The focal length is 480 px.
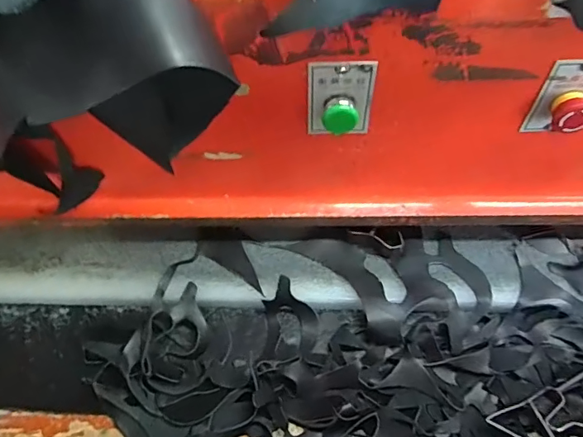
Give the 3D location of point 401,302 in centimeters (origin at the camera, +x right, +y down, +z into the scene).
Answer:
(13.3, 10.2, 58.3)

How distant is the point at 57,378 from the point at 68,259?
5.89 inches

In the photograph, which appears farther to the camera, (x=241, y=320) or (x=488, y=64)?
(x=241, y=320)

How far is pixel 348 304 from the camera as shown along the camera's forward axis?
0.592 metres

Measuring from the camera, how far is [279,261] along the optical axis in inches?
24.57

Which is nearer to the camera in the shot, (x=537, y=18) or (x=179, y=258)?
(x=537, y=18)

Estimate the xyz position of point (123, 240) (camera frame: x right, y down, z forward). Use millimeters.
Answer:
(-228, 30, 651)

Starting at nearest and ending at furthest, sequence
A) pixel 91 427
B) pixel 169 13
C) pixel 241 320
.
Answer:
1. pixel 169 13
2. pixel 91 427
3. pixel 241 320

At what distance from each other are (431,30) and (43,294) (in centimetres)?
56.4

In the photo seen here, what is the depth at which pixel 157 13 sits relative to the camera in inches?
12.67

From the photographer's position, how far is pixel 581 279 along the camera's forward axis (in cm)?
59.4

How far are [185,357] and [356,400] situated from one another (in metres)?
0.210

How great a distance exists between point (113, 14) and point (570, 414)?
60.4 centimetres

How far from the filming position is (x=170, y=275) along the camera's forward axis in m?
0.618

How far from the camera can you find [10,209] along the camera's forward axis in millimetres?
591

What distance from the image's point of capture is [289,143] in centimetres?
53.3

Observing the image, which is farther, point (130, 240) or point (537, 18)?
point (130, 240)

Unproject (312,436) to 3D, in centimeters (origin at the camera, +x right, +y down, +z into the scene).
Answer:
(2.3, 24.1, 53.1)

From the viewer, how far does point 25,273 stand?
0.634 m

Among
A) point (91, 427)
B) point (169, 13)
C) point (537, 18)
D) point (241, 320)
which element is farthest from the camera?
point (241, 320)

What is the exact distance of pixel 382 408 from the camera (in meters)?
0.535

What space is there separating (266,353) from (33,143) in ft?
1.179

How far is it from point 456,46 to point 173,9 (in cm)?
23.1
